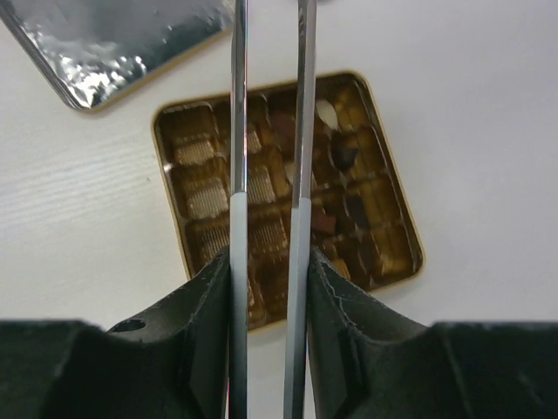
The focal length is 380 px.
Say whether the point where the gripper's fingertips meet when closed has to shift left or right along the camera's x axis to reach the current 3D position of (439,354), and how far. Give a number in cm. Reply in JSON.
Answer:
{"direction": "right", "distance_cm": 1.9}

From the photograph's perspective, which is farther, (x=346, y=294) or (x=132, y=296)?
(x=132, y=296)

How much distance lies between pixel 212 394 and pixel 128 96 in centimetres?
30.9

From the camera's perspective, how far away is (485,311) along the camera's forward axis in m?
0.360

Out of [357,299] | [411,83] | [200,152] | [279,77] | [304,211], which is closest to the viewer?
[357,299]

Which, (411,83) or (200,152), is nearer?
(200,152)

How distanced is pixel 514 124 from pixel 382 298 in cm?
24.1

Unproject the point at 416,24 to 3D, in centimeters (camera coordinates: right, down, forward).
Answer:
(14.6, -19.8, 40.2)

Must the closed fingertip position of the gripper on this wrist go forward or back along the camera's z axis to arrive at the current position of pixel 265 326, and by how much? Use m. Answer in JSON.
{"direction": "forward", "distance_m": 0.142}

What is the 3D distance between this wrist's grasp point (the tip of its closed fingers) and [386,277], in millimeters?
176

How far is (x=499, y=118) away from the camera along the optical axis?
401mm

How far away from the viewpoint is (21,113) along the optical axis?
314 millimetres

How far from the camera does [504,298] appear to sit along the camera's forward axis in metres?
0.366

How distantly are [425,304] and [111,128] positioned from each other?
0.325 metres

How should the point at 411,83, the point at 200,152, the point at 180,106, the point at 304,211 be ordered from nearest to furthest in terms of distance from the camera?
the point at 304,211 → the point at 180,106 → the point at 200,152 → the point at 411,83

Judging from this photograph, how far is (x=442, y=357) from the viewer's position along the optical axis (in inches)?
1.38

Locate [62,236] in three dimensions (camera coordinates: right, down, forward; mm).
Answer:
(-178, 22, 305)

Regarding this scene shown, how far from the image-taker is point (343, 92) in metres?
0.325

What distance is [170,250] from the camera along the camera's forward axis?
0.318m

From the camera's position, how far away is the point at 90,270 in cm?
30.4

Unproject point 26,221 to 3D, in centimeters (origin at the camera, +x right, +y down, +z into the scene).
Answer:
(-20.6, 1.0, 30.2)

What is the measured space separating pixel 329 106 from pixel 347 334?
0.287m

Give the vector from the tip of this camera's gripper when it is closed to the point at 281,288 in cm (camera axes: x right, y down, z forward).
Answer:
(0.5, 4.8, 16.1)

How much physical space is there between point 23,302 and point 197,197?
0.160 metres

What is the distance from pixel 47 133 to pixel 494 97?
44.1cm

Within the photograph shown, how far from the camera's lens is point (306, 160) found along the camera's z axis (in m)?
0.134

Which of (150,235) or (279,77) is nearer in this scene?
(150,235)
